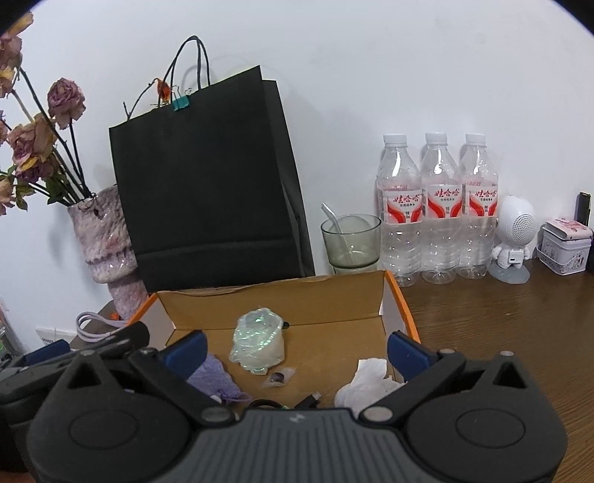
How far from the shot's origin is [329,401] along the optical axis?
0.832 feet

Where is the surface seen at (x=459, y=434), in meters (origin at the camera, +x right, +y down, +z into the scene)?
(0.034, 0.035, 0.043)

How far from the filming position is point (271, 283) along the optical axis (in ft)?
1.123

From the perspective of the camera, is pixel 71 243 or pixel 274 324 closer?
pixel 274 324

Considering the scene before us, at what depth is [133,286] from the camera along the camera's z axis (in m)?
0.423

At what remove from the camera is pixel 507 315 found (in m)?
0.296

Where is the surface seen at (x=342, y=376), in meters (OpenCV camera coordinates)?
(0.048, 0.117, 0.278)

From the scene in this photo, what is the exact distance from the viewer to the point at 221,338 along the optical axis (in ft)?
1.209

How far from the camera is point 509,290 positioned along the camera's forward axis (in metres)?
0.338

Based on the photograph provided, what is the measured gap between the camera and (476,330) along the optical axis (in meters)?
0.292

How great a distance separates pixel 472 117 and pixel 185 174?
424 millimetres

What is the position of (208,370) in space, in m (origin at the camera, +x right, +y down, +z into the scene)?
(-0.101, 0.116, 0.285)

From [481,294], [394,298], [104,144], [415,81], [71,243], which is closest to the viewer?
[394,298]

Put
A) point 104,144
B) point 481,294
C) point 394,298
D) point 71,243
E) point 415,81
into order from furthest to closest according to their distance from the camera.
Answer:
1. point 71,243
2. point 104,144
3. point 481,294
4. point 415,81
5. point 394,298

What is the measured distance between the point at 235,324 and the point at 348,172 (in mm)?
278

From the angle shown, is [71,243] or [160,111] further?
[71,243]

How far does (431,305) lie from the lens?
0.355 m

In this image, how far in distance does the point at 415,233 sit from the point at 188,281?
1.088 feet

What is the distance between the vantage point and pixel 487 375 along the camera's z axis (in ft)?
0.213

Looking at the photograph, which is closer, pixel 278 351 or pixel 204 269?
pixel 278 351

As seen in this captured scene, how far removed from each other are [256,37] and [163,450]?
46.3 cm

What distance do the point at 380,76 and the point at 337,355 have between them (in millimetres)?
382

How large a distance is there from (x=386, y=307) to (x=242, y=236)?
0.194m
